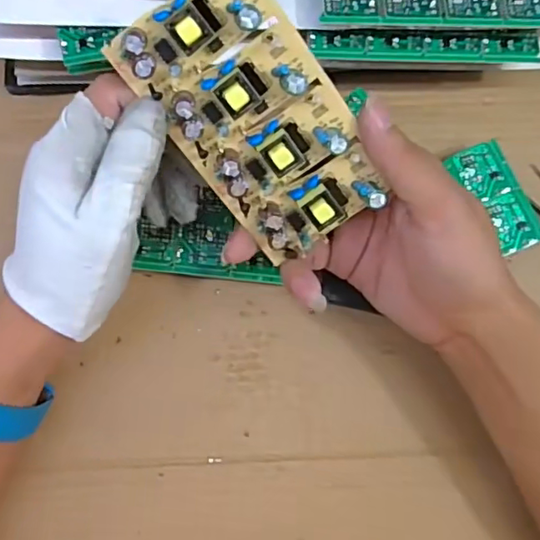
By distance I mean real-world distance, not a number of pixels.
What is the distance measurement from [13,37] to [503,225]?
1.033 feet

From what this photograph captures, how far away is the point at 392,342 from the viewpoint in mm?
373

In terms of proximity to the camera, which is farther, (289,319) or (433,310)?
(289,319)

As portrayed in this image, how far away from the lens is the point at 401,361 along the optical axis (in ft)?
1.222

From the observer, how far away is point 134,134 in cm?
24.3

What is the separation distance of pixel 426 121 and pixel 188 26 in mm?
210

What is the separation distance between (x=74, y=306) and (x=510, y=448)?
0.749 ft

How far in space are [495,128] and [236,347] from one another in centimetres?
22.4

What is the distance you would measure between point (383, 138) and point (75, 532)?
27.1cm

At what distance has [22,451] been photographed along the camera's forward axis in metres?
0.318

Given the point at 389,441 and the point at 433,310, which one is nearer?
the point at 433,310

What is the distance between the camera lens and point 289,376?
36.6cm

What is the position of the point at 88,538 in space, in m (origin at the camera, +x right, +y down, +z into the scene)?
(-0.105, 0.149, 0.336)

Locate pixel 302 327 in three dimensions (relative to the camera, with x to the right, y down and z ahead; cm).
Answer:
(1.7, 3.3, 36.9)

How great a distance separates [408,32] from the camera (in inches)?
13.35

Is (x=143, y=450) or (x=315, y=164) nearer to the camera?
(x=315, y=164)

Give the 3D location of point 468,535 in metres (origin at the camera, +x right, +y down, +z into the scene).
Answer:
(0.108, 0.145, 0.363)

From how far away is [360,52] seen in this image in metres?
0.334

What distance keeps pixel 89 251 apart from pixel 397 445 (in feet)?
0.730

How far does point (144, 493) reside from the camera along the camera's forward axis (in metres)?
0.340

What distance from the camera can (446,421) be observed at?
36.8cm
